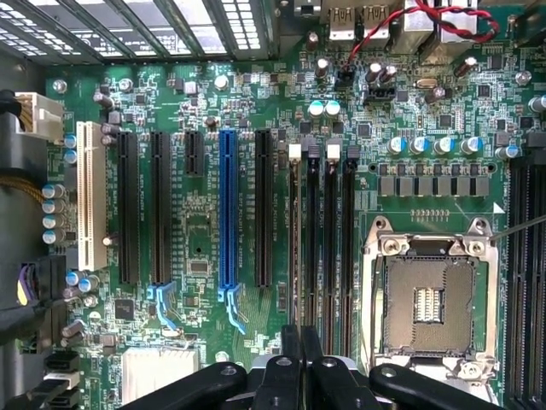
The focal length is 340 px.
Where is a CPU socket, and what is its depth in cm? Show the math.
Location: (427, 308)
Edges: (362, 297), (497, 300)
Size in pixels = √((497 - 362)² + (300 - 297)²) = 135 px
Physical size ≈ 7.8 cm
Depth = focal length · physical size / size in pixels = 340 · 7.8 / 135 = 19.6 cm
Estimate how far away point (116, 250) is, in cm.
20.6
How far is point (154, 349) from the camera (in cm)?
20.4
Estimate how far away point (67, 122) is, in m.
0.205
